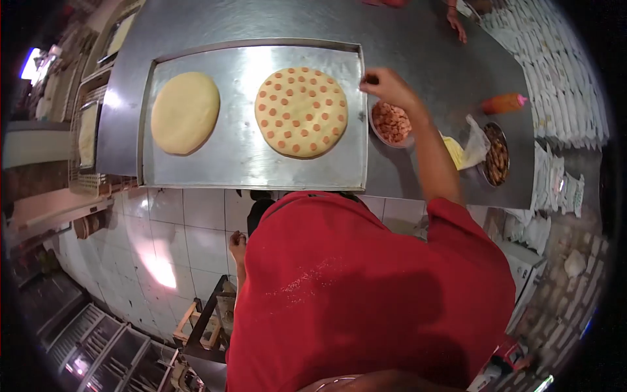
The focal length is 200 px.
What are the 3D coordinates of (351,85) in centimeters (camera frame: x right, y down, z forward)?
(12.3, -30.3, 51.4)

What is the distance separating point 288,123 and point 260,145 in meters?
0.106

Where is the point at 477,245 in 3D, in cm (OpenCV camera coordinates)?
(19.2, 6.2, 16.2)

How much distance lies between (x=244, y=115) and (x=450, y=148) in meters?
0.653

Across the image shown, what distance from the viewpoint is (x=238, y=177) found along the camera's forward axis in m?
0.539

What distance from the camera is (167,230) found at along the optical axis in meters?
1.396

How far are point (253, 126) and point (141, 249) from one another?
1.892m

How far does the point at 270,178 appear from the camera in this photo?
1.762 ft

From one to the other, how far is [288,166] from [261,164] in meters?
0.077

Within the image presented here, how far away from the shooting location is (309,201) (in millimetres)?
391

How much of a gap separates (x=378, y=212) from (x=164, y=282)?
212.5cm

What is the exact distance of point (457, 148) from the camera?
0.536 m

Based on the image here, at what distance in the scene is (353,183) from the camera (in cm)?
54.4

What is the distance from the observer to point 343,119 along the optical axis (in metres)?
0.497

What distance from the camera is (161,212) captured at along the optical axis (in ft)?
4.447

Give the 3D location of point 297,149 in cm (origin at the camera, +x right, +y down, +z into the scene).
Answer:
(-2.7, -10.4, 49.5)

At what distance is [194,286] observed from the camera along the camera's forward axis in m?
1.496

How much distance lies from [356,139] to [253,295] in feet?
1.496
